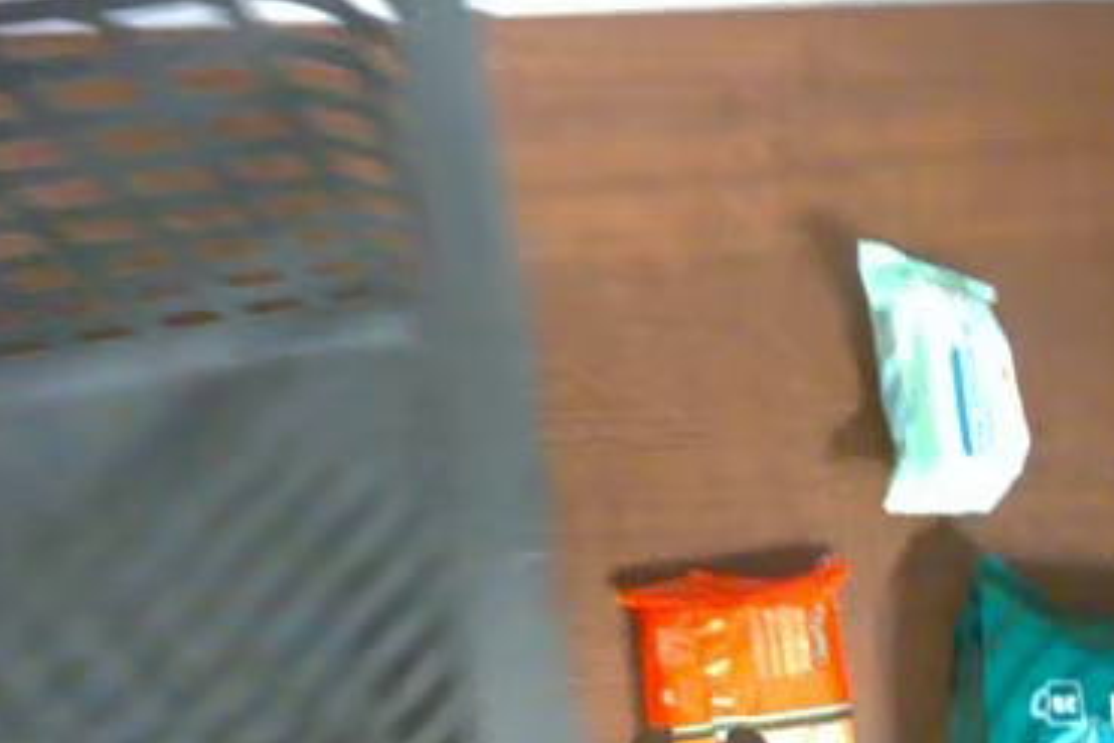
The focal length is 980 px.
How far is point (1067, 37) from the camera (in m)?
0.539
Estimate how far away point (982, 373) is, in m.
0.435
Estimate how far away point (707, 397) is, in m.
0.472
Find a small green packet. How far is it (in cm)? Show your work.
Pixel: (949, 400)
Edge pixels: (934, 268), (961, 511)
Span in the image = √((961 - 934)² + (511 - 268)²) = 244 px
Actual span ≈ 11.0 cm
Depth = focal length · actual span / span in the image = 980 · 11.0 / 244 = 44.2 cm
